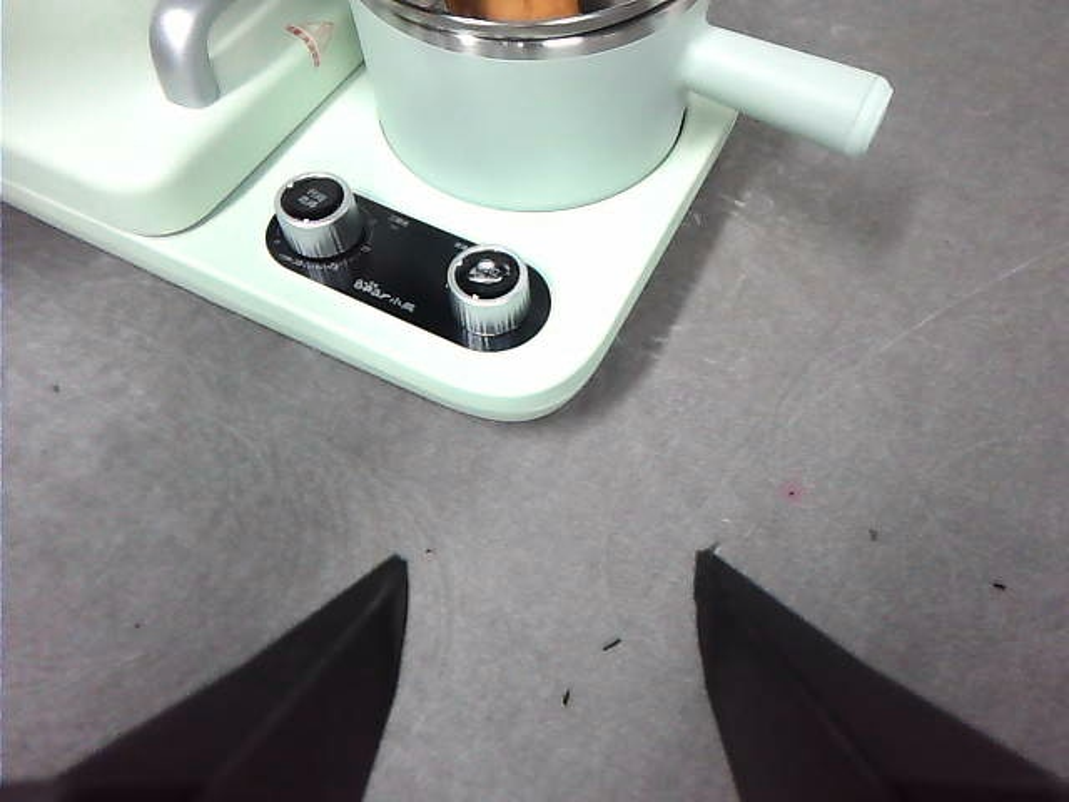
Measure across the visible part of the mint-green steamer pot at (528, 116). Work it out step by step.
True size: about 21.3 cm
Edges: (378, 105), (886, 105)
Apparent size = 886 - 378 = 508 px
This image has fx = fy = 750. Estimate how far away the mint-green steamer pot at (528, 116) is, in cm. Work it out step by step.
Distance = focal length * true size / apparent size = 750 * 21.3 / 508 = 31.4 cm
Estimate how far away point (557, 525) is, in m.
0.328
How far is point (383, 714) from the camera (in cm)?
11.0
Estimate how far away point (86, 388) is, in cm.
36.2
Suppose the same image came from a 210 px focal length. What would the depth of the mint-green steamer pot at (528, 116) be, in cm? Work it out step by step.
Distance = focal length * true size / apparent size = 210 * 21.3 / 508 = 8.8 cm
